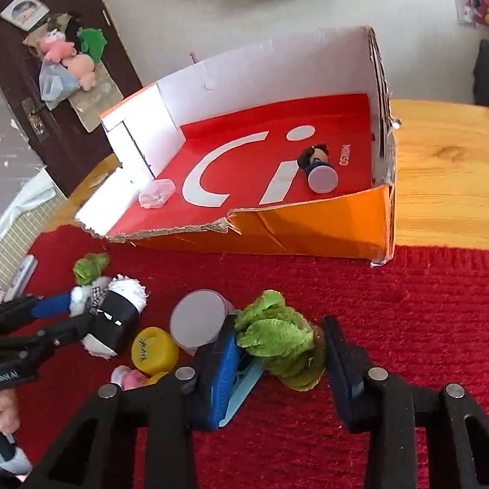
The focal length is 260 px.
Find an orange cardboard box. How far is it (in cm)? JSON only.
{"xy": [225, 127], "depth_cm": 31.2}
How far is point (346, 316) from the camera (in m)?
0.129
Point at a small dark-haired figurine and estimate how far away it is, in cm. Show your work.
Pixel: (322, 179)
Edges: (305, 174), (331, 165)
Span in the image = sqrt((331 - 305)^2 + (174 - 165)^2) = 28 px
Real span ≈ 1.9 cm
Distance from the camera = focal length * real span / span in the image = 260 * 1.9 / 28 = 17.6 cm
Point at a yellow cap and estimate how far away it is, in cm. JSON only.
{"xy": [154, 349], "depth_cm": 13.3}
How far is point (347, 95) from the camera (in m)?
0.243
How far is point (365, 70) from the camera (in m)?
0.212
